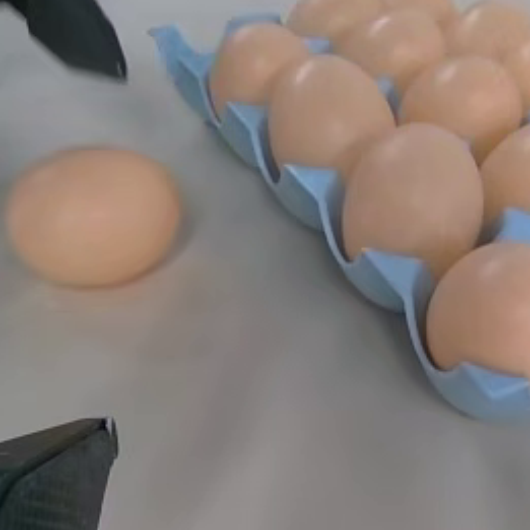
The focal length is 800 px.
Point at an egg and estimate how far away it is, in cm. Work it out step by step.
Position in the image: (90, 214)
Endpoints: (5, 217), (181, 217)
Size in pixels = 181 - 5 = 176 px
True size ≈ 5.1 cm
Distance from the camera = focal length × true size / size in pixels = 800 × 5.1 / 176 = 23.2 cm
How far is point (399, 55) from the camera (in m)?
0.288
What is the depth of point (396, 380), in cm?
24.1
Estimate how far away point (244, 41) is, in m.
0.281
